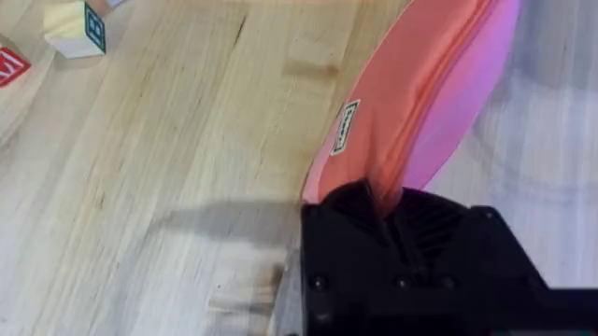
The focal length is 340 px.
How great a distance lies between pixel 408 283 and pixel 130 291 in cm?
20.8

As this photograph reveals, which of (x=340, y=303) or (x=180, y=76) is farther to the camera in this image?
(x=180, y=76)

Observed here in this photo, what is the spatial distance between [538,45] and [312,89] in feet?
0.667

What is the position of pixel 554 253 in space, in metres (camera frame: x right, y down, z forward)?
(0.196, 0.062, 0.258)

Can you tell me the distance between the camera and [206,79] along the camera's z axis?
0.917 ft

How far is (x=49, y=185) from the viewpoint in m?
0.257

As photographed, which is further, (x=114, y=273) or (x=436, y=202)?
(x=114, y=273)

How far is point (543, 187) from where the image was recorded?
0.881 ft

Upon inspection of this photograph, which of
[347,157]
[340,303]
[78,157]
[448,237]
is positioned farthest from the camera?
[78,157]

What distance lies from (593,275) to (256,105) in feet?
0.943

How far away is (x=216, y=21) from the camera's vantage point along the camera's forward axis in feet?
0.956

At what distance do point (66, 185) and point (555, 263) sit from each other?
373 millimetres

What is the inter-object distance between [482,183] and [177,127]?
0.804 feet

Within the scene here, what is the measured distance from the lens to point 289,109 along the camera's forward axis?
0.276 m

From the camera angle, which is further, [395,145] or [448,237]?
[395,145]

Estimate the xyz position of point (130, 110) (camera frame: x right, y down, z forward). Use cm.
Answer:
(-13.2, -4.9, 27.2)

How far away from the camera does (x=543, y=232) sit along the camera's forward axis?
0.855 ft

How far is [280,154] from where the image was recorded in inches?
10.53

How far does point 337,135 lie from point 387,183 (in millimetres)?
58

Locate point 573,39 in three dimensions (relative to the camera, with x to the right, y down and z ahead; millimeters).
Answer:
(244, -116, 299)

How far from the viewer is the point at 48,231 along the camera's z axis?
25.0 cm

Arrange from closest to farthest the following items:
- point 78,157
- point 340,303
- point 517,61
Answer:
point 340,303 → point 78,157 → point 517,61

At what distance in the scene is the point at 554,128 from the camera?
0.919ft
